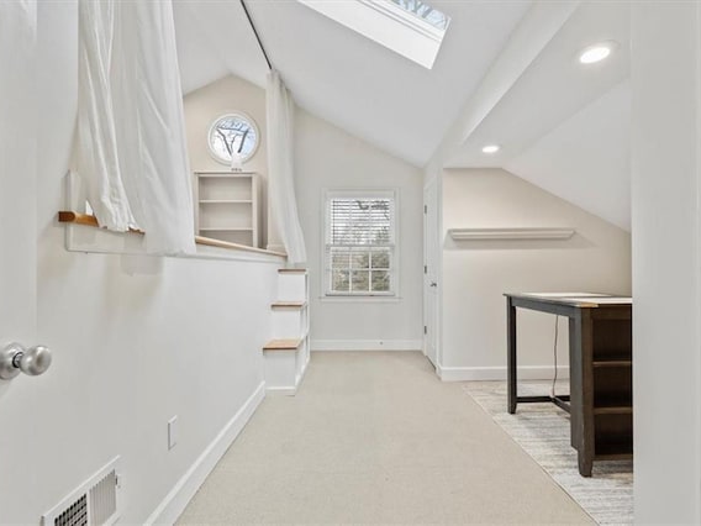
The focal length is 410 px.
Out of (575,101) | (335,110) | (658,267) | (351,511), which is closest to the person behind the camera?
(658,267)

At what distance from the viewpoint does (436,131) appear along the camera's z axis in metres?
3.47

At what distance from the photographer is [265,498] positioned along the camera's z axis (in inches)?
69.5

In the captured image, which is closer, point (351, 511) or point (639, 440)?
point (639, 440)

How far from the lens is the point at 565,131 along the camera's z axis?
2652 mm

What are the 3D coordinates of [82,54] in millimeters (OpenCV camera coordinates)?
(-672, -522, 1045)

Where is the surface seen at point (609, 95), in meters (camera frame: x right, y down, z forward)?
(1.39, -0.90, 2.14)

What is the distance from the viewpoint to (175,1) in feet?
12.2

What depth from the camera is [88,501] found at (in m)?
1.12

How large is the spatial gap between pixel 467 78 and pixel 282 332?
8.26 feet

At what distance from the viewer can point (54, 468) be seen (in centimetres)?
99

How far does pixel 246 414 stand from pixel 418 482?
126cm

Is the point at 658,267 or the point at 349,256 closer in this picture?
the point at 658,267

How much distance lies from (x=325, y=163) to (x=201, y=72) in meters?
1.78

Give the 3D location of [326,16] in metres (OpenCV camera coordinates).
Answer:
(-0.16, -1.63, 2.70)

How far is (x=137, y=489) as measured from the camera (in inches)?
53.4

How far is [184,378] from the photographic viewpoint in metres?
1.76

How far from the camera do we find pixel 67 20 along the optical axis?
1.03 metres

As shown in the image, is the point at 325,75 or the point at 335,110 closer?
the point at 325,75

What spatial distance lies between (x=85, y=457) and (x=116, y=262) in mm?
535

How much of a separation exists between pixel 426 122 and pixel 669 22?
2628mm

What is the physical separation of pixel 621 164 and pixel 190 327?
9.29 ft

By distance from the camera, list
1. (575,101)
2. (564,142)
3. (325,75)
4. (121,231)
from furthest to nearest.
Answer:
(325,75)
(564,142)
(575,101)
(121,231)
